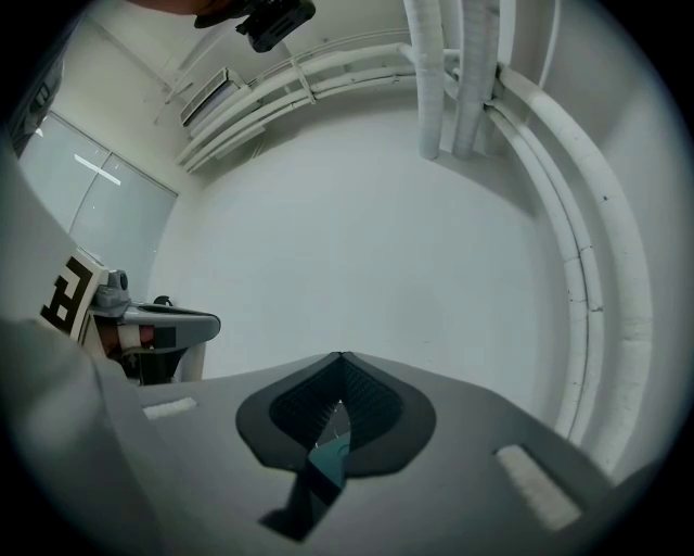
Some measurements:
which one closer to camera, point column 462, row 344 or point column 206, row 345? Answer: point column 462, row 344
Nearer to camera: point column 300, row 237, or point column 460, row 257? Answer: point column 460, row 257
Is the camera closer to point column 398, row 155 than to point column 264, row 153? Return a boolean. Answer: true
What's the depth of point column 341, row 256 in this frame in metres? No need to be exact. Answer: 0.77 m
